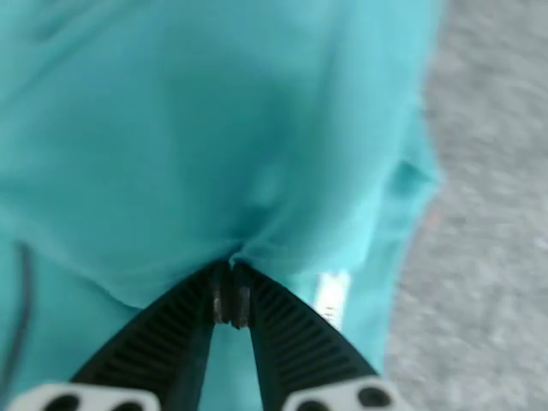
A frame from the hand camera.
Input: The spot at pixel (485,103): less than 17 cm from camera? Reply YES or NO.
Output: YES.
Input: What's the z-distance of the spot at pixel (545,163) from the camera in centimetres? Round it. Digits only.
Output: 13
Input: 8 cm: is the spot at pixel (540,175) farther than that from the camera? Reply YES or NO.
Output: YES.
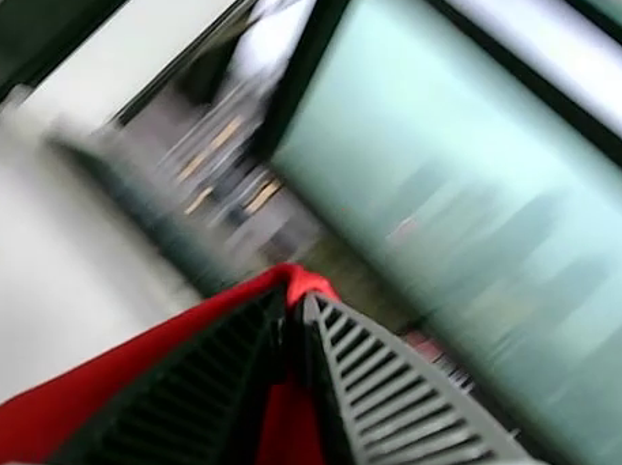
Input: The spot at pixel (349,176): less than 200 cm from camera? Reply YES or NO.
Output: YES.
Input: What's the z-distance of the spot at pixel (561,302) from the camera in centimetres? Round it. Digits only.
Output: 96
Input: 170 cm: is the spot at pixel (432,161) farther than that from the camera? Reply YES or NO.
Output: NO.
